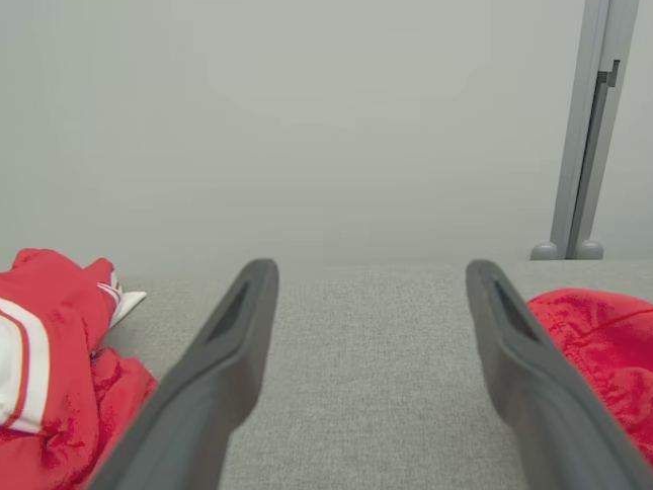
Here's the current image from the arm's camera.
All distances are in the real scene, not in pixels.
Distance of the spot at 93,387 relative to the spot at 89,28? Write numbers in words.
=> Fifty-four centimetres.
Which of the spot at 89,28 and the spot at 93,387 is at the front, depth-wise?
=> The spot at 93,387.
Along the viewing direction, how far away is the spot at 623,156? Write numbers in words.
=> Sixty-four centimetres.
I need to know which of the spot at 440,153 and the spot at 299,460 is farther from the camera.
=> The spot at 440,153.
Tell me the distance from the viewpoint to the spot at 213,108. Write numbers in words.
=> Sixty-eight centimetres.
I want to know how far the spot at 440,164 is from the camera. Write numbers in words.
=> Sixty-seven centimetres.
